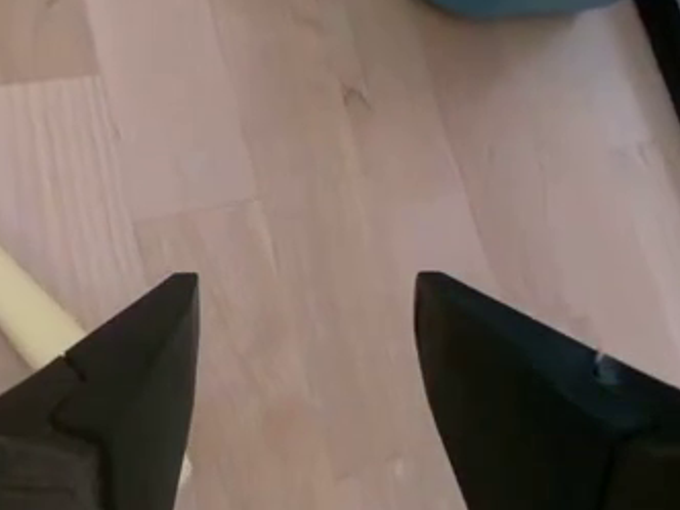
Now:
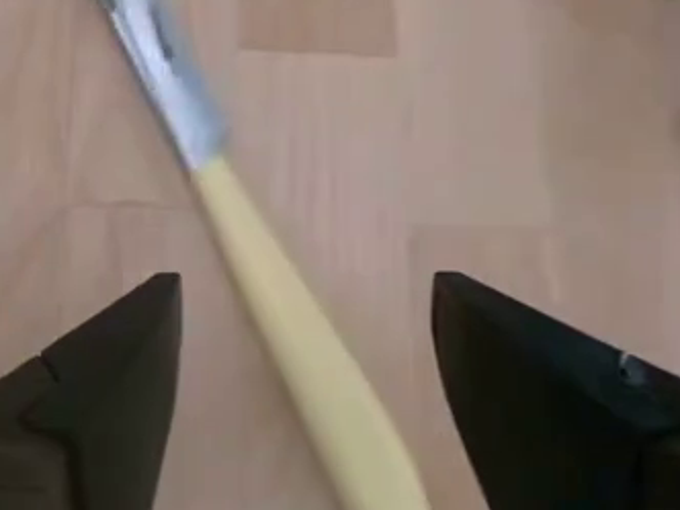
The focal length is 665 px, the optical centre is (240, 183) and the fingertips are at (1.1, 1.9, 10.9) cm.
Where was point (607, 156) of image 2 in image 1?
[292, 129]
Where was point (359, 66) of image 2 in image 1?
[67, 87]
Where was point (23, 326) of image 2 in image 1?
out of view
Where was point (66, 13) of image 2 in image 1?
out of view
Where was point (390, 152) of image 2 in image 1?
[106, 158]
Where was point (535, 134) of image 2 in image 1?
[231, 120]
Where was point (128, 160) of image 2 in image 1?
out of view
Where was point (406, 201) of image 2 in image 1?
[127, 197]
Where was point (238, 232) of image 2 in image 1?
out of view
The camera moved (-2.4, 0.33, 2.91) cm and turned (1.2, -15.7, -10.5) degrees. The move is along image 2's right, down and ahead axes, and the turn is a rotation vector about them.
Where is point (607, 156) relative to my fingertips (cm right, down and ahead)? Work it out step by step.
In image 1: (292, 129)
Lens distortion: small
Corrected for the turn = (292, 129) rotated by (-1.2, 15.7, 10.5) degrees = (492, 168)
Shift in x = 492 - 607 = -115 px
Pixels from centre = 492 - 240 = 252 px
Depth = (focal length * move right - pixels from centre * move ahead) / shift = (665 * (-2.4) - 252 * 2.91) / (-115) = (-1596 - 733.32) / (-115) = -2329.32 / (-115) = 20.3 cm
Right of the camera = (x - centre x) * depth / focal length = (607 - 240) * 20.3 / 665 = 11.2 cm
Down from the camera = (y - centre y) * depth / focal length = (156 - 183) * 20.3 / 665 = -0.8 cm
Offset = (right, down, depth) - fingertips = (11.2, -0.8, 20.3) - (1.1, 1.9, 10.9) = (10.1, -2.7, 9.4) cm
Between the fingers? no
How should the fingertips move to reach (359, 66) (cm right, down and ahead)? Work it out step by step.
In image 1: (67, 87)
Lens distortion: small
Corrected for the turn = (67, 87) rotated by (-1.2, 15.7, 10.5) degrees = (271, 91)
Shift in x = 271 - 359 = -88 px
Pixels from centre = 271 - 240 = 31 px
Depth = (focal length * move right - pixels from centre * move ahead) / shift = (665 * (-2.4) - 31 * 2.91) / (-88) = (-1596 - 90.21) / (-88) = -1686.21 / (-88) = 19.2 cm
Right of the camera = (x - centre x) * depth / focal length = (359 - 240) * 19.2 / 665 = 3.4 cm
Down from the camera = (y - centre y) * depth / focal length = (66 - 183) * 19.2 / 665 = -3.4 cm
Offset = (right, down, depth) - fingertips = (3.4, -3.4, 19.2) - (1.1, 1.9, 10.9) = (2.3, -5.3, 8.3) cm
Between the fingers? no
